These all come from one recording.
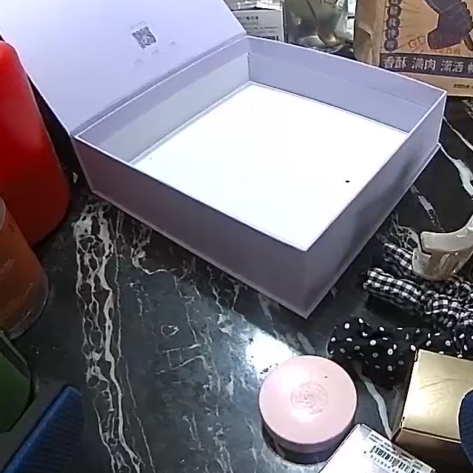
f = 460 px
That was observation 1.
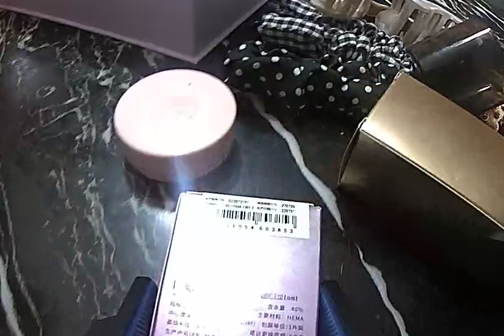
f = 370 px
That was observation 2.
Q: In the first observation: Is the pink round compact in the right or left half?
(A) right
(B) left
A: (A)
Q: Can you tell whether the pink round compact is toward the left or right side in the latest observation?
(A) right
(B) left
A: (B)
